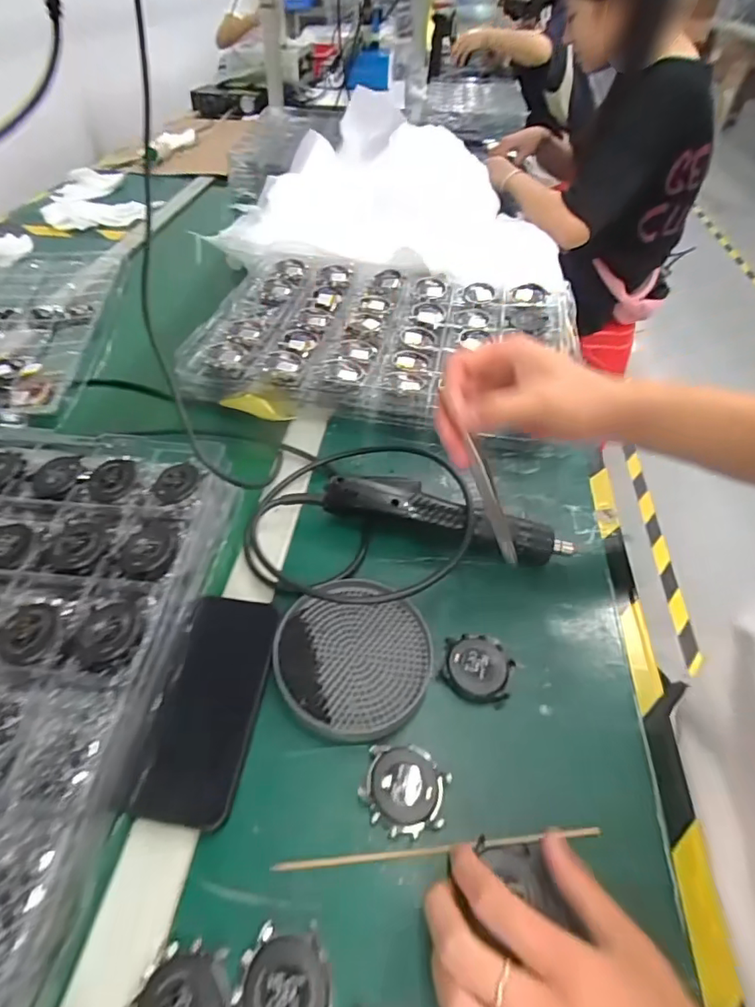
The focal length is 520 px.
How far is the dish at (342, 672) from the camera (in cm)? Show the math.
Edge pixels: (351, 580), (351, 744)
Actual span across the view: about 12.2 cm
Span in the image = 744 - 580 = 164 px
Distance = focal length * actual span / span in the image = 520 * 12.2 / 164 = 38.7 cm
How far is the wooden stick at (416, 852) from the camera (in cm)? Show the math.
Edge pixels: (272, 868), (600, 829)
Actual span across the view: about 19.7 cm
Span in the image = sqrt((600 - 272)^2 + (868 - 829)^2) = 330 px
Distance = focal length * actual span / span in the image = 520 * 19.7 / 330 = 31.0 cm
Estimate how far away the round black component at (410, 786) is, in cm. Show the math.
Edge pixels: (411, 746), (412, 839)
Actual span across the view: about 5.9 cm
Span in the image = sqrt((412 - 411)^2 + (839 - 746)^2) = 93 px
Distance = focal length * actual span / span in the image = 520 * 5.9 / 93 = 33.0 cm
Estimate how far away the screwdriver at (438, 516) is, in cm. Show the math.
Edge pixels: (325, 485), (575, 550)
Actual span across the view: about 23.0 cm
Span in the image = sqrt((575 - 325)^2 + (550 - 485)^2) = 258 px
Distance = focal length * actual span / span in the image = 520 * 23.0 / 258 = 46.4 cm
